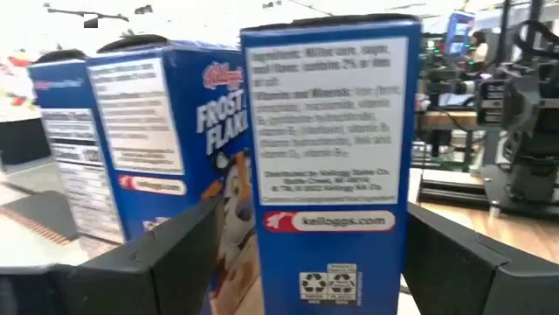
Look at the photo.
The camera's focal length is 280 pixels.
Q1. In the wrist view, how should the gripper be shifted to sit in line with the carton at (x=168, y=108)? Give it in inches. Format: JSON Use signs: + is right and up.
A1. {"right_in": -2, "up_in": 2}

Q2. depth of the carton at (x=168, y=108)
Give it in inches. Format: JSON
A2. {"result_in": 4}

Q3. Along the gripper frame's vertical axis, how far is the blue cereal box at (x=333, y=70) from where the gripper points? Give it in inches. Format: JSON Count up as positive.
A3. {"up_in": 2}

